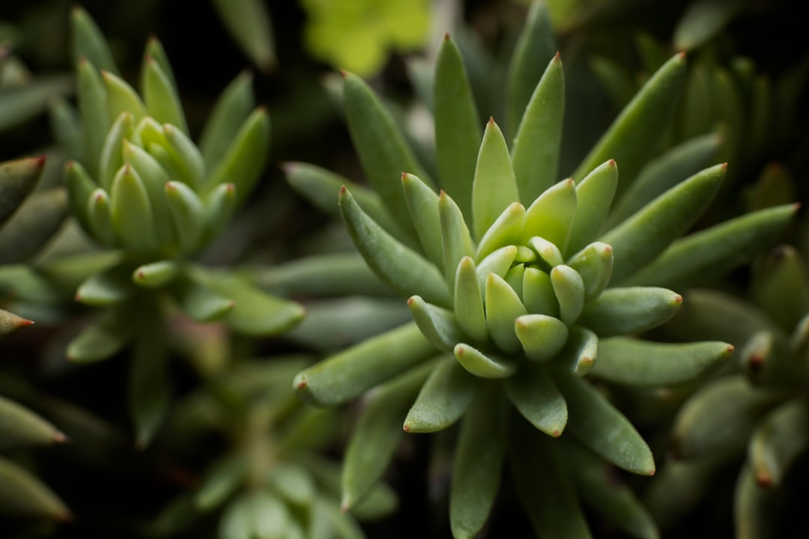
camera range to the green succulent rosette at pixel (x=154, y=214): 17.2 centimeters
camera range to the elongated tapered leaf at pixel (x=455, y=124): 16.9 centimeters
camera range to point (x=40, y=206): 17.7 centimeters
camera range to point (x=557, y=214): 15.5 centimeters
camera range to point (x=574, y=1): 20.6 centimeters
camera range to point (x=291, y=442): 19.5 centimeters
